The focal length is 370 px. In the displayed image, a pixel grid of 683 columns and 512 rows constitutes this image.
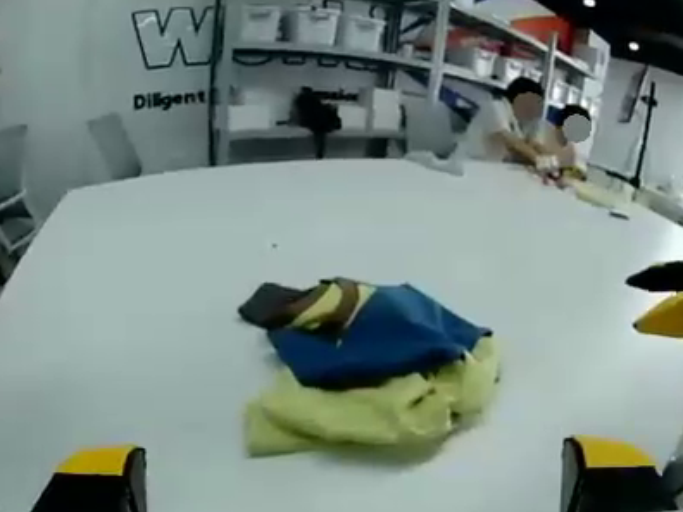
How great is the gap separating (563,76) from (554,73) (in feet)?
0.847

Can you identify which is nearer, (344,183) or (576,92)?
(344,183)

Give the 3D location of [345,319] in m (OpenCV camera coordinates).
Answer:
(0.004, 0.065, 0.369)

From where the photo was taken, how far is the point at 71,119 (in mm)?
1837

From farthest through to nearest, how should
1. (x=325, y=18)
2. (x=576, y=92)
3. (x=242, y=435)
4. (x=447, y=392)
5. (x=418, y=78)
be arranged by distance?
(x=576, y=92) > (x=418, y=78) > (x=325, y=18) > (x=447, y=392) > (x=242, y=435)

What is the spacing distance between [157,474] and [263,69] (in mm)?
2786

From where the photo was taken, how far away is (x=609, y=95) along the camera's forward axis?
381.0 centimetres

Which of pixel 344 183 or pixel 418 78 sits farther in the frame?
pixel 418 78

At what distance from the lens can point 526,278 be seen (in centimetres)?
56.3

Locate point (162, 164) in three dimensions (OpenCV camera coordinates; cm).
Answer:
(-129.5, -68.0, 238.6)

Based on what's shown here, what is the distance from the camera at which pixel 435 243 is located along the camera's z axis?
2.133 feet

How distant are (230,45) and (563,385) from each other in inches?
83.77

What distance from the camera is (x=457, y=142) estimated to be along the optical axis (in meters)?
2.321

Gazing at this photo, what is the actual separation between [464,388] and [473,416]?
3.5cm

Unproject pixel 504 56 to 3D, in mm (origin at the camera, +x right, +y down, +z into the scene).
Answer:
(1720, -2193, 3245)

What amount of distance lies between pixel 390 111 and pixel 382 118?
9.2cm

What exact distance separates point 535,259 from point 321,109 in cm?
200.0

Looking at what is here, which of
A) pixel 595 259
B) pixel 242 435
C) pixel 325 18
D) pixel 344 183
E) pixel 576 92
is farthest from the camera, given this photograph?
pixel 576 92

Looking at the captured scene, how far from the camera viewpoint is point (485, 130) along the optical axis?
1.937m

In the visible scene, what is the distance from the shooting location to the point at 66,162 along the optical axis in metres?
1.904

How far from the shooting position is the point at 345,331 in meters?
0.363

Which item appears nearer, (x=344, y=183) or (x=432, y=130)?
(x=344, y=183)

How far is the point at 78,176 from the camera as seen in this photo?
200.3 centimetres
